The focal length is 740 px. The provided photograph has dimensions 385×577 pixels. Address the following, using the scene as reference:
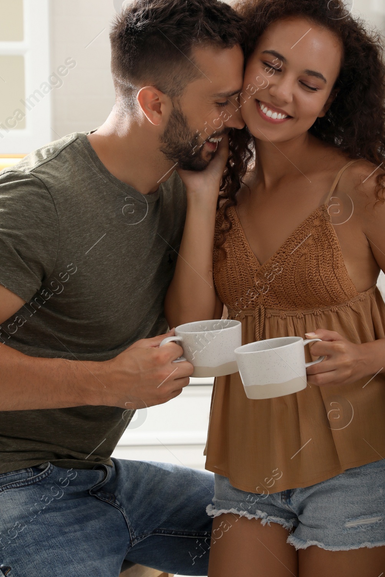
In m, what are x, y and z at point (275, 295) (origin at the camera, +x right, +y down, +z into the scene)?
(0.13, 0.01, 1.17)

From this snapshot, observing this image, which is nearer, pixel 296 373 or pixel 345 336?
pixel 296 373

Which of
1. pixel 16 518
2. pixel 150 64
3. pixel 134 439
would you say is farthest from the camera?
pixel 134 439

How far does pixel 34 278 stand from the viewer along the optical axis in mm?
1172

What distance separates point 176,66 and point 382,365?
61 centimetres

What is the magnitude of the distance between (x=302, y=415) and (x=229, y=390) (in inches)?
5.4

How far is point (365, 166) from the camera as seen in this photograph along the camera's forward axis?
3.84ft

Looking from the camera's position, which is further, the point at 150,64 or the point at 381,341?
the point at 150,64

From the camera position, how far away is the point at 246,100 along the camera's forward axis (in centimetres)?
122

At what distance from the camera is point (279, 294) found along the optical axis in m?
1.16

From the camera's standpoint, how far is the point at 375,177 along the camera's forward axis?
1.14 meters

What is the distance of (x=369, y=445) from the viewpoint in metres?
1.09

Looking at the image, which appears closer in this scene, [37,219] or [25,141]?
[37,219]

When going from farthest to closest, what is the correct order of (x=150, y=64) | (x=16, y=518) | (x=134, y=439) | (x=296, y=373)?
1. (x=134, y=439)
2. (x=150, y=64)
3. (x=16, y=518)
4. (x=296, y=373)

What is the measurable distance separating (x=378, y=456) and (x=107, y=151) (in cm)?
68

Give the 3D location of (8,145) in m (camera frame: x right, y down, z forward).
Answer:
(-0.60, -0.47, 2.49)

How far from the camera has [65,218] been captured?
1205 mm

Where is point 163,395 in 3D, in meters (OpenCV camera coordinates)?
(-0.04, 0.15, 1.03)

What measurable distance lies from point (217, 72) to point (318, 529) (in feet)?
2.42

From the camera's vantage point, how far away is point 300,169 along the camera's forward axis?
48.7 inches

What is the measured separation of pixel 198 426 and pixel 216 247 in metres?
1.21

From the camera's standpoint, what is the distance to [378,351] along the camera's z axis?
1063 mm

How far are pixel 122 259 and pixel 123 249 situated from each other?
17 millimetres
